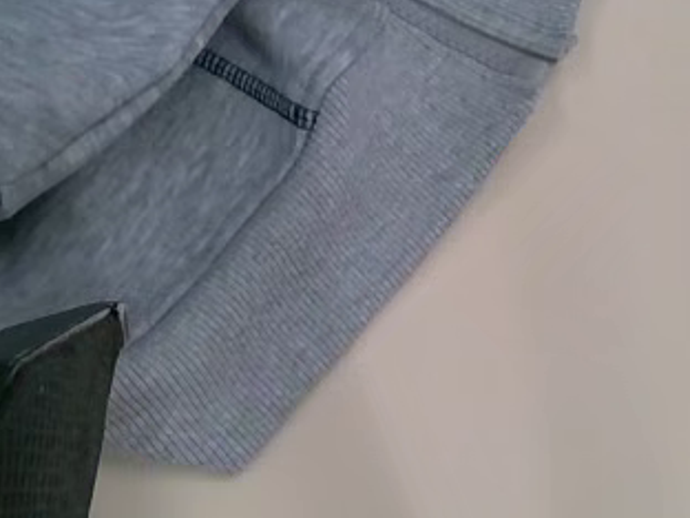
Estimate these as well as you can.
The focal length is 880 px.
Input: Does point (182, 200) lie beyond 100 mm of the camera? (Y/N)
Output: Y
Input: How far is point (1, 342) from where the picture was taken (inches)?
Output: 3.2 in
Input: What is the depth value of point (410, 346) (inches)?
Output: 8.5 in
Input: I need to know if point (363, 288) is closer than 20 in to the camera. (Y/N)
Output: Y
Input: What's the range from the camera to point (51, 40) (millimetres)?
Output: 182 mm
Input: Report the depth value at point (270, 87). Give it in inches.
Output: 8.6 in
